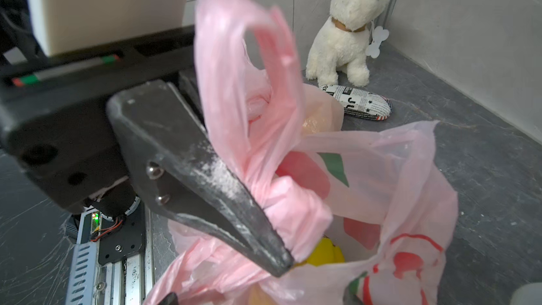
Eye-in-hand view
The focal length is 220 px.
Tell me how far the end effector's fingertips are from the twisted handle @ 233,68.
Answer: 87 mm
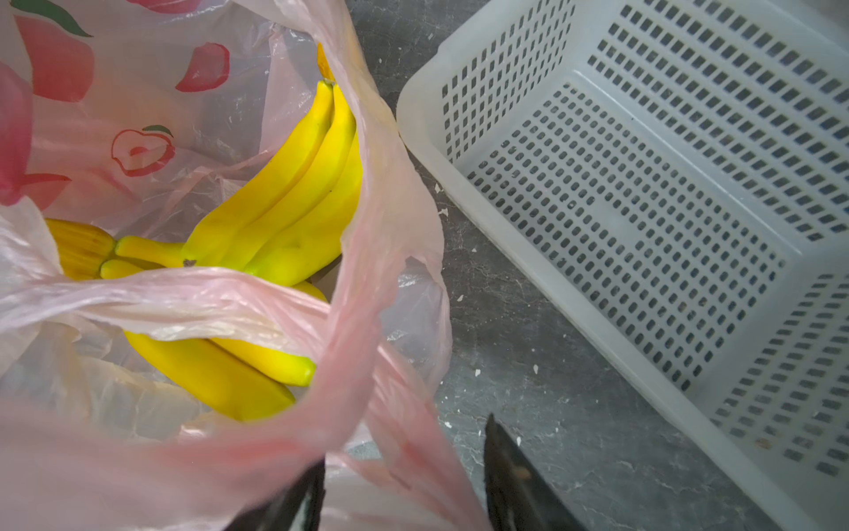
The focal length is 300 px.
Tell me how far the end effector's fingertips are from the white perforated basket @ 643,206.
Answer: 315 mm
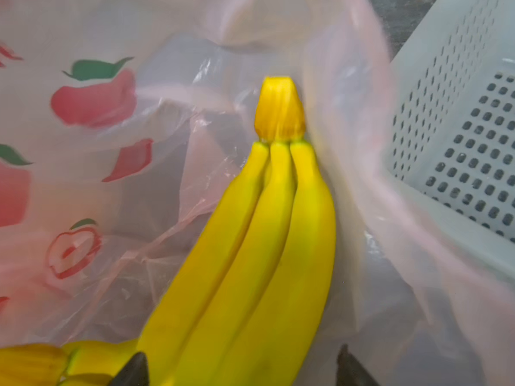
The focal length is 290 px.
Tell me how far the end effector's fingertips are from the banana @ 250,256.
Answer: 80 mm
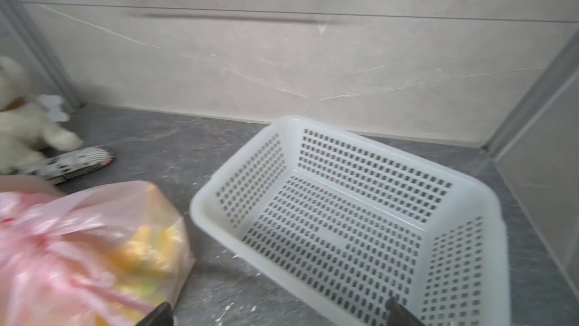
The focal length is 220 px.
Tell me how far the end effector's fingertips are from the yellow banana @ 144,252.
Answer: 236 mm
